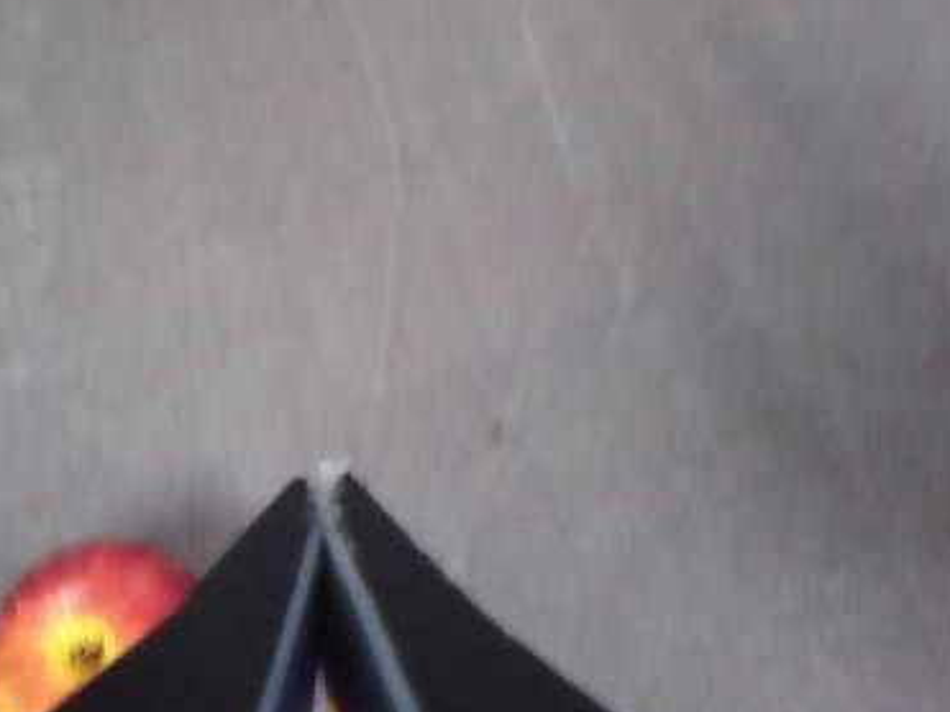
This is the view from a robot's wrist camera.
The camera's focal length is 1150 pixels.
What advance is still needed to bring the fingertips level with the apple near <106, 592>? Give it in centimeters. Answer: 18.9 cm
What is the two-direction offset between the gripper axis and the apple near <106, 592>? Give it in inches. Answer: Left: 2.7 in, then down: 5.9 in
